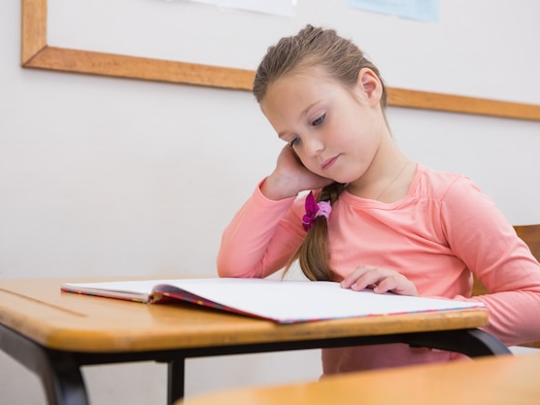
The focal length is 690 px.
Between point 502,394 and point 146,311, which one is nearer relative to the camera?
point 502,394

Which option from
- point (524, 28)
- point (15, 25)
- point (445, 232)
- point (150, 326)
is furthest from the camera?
point (524, 28)

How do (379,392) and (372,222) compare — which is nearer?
(379,392)

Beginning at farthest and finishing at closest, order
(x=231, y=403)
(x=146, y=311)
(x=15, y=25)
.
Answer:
1. (x=15, y=25)
2. (x=146, y=311)
3. (x=231, y=403)

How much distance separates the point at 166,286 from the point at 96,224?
0.76m

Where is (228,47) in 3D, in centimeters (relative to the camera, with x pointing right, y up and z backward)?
(-9, 35, -154)

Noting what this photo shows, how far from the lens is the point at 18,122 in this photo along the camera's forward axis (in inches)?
53.7

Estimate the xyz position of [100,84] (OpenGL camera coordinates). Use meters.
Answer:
(-0.35, 0.24, -1.42)

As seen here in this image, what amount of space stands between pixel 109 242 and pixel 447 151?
0.90m

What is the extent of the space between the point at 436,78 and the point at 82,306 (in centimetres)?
130

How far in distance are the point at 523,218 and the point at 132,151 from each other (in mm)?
1086

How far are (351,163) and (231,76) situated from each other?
510mm

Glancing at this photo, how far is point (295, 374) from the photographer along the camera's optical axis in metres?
1.65

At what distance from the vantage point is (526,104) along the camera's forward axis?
74.1 inches

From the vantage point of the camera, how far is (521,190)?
190 cm

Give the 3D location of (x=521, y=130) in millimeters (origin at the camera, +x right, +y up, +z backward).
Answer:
(687, 197, -1892)

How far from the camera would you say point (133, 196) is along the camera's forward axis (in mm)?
1465

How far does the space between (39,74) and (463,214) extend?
868 millimetres

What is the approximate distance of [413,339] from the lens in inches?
28.6

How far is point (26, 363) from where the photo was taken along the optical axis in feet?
1.96

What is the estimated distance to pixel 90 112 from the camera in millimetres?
1418

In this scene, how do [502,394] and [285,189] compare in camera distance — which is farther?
[285,189]

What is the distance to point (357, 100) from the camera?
113 centimetres
